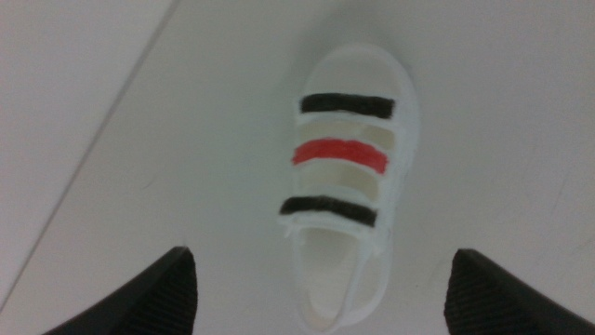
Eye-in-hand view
**Question:** How do I reposition the tool tip sideways and up or down so it's aimed at the shoe at 356,106? Use a full sentence.
**Answer:** Depth aside, aligning with the shoe at 356,106 needs a move of 1.9 cm to the right and 3.2 cm up.

**Question:** distance camera the shoe at 356,106
Use a full sentence.
**Answer:** In this image, the depth of the shoe at 356,106 is roughly 18.2 cm.

